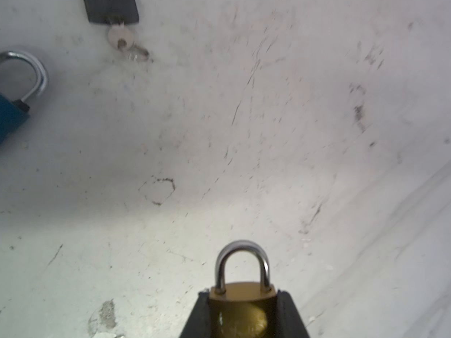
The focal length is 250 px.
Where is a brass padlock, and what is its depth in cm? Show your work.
Position in the image: (240, 302)
Edges: (208, 302), (275, 302)
Size in the image = 275 - 208 = 67 px
Actual size: about 2.3 cm
Distance from the camera = focal length * actual size / size in the image = 250 * 2.3 / 67 = 8.6 cm
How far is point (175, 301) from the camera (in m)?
0.184
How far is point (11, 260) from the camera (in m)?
0.148
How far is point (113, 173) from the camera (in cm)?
17.1
